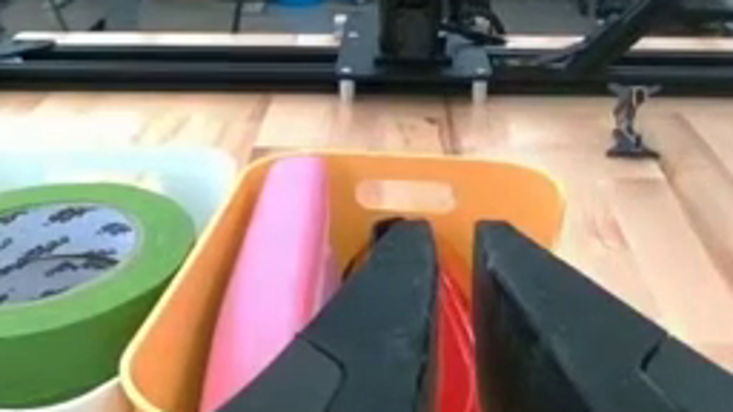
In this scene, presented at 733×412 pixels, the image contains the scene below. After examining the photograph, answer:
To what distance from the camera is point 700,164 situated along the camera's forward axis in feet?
2.071

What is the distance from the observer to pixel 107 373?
31.7 centimetres

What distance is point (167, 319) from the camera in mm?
311

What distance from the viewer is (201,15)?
10.560 feet

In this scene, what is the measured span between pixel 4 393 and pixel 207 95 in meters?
0.476

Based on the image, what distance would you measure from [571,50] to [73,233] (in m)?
0.521

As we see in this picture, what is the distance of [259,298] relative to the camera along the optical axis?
33.7cm

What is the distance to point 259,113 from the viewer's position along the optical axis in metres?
0.722

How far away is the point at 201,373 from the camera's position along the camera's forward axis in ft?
1.089

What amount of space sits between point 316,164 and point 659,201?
0.263 metres

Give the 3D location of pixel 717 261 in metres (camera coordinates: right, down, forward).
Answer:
(0.192, 0.030, 0.510)

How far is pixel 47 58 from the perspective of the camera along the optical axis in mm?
801

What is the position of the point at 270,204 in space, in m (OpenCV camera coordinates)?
(-0.040, -0.001, 0.387)

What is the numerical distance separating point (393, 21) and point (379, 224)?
1.131ft

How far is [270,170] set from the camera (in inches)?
16.21

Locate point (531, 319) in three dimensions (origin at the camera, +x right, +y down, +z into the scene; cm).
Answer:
(1.4, 1.0, 8.1)

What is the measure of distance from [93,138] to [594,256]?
0.365 meters

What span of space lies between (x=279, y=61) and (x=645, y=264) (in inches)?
16.05
